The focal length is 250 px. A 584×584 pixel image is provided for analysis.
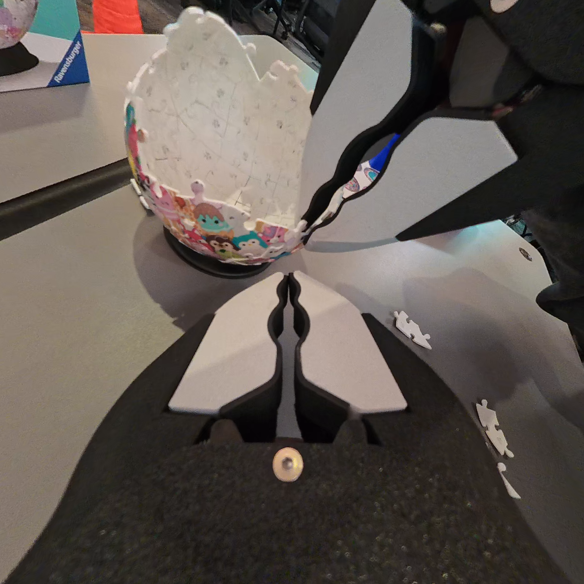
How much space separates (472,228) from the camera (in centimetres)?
45.7

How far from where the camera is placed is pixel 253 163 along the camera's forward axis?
209mm

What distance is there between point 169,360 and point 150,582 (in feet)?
0.158

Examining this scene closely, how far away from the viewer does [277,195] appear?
21.3cm

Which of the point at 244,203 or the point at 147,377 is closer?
the point at 147,377

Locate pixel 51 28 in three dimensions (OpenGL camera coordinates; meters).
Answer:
(-0.180, 0.197, -0.185)

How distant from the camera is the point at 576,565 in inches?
7.53

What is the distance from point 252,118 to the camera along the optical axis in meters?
0.188

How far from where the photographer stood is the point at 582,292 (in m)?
0.200

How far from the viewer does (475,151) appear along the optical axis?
7.1 cm

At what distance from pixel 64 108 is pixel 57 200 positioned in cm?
10.2

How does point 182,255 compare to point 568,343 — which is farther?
point 568,343

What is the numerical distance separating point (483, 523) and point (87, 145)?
290 millimetres

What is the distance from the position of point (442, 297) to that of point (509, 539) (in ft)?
0.979

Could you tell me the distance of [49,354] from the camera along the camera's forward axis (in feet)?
0.405

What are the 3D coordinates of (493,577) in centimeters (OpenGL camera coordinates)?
(3.0, -4.2, -3.7)

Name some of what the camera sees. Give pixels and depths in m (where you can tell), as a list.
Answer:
- grey worktop (76, 317): 0.136 m
- half-built puzzle ball (217, 151): 0.195 m
- black ring stand (217, 267)

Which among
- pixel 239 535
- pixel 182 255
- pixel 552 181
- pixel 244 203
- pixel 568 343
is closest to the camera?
pixel 239 535
